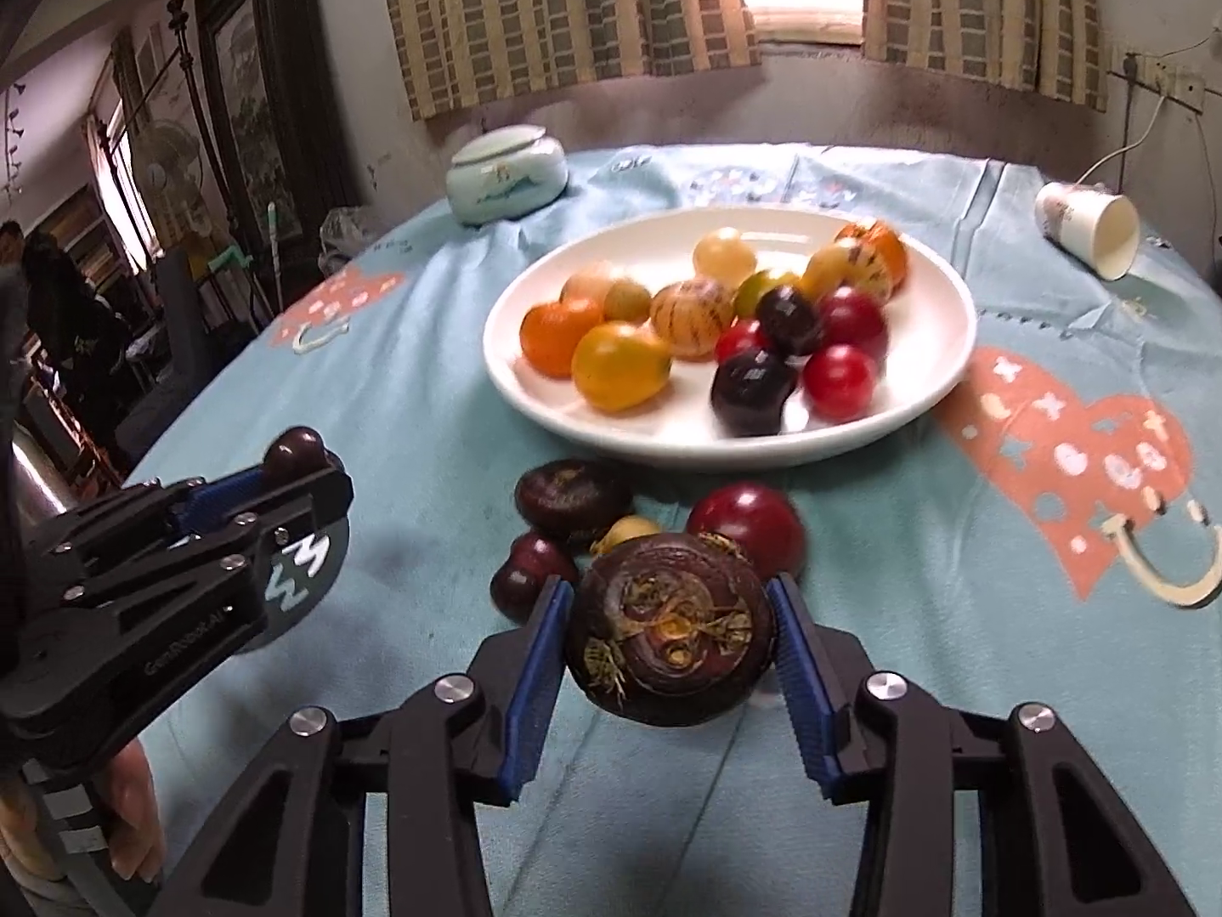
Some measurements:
If a robot cleared objects in order of distance from the camera, nearest first, would the rough dark-brown fruit near (672, 623) be cleared before the paper cup near (1093, 224)?
=> Yes.
Which of the paper cup near (1093, 224) or the rough dark-brown fruit near (672, 623) would a wiper moving upward from the image's bottom border reach sooner?
=> The rough dark-brown fruit.
Would the camera flash's light be weaker by the time it reached the paper cup near (1093, 224) than at the rough dark-brown fruit near (672, 623)?
=> Yes.
Taking max over x of the image's centre point and the paper cup near (1093, 224), which would be picked, the centre or the object?
=> The object.
